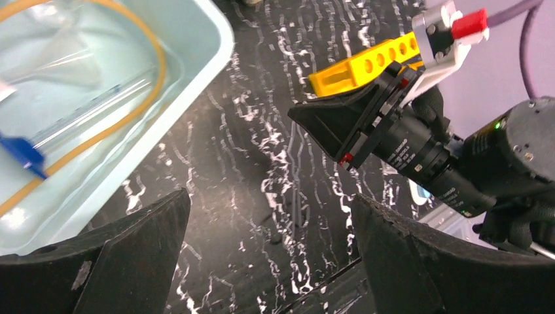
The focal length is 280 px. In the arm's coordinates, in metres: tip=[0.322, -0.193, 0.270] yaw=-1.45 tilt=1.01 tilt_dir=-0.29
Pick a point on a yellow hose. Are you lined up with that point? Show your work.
Yellow hose: at (16, 199)
Going straight down, the gripper lands at: (163, 175)
Error right in the image ~ -0.144 m
Error up in the image ~ -0.021 m
Image right, in the arm's axes = (cos(yaw), sin(yaw)) = (cos(-1.45), sin(-1.45)) = (0.121, -0.993)
Image up, in the arm's axes = (-sin(yaw), cos(yaw)) = (0.993, 0.121)
Move = error right * image right + error up * image up = -0.144 * (0.121, -0.993) + (-0.021) * (0.993, 0.121) = (-0.038, 0.140) m
New position = tip + move = (0.322, -0.193) + (-0.038, 0.140) = (0.284, -0.053) m
Length of the move = sqrt((-0.038)**2 + 0.140**2) = 0.145 m
Lined up (within 0.02 m)? 0.145 >= 0.02, so no
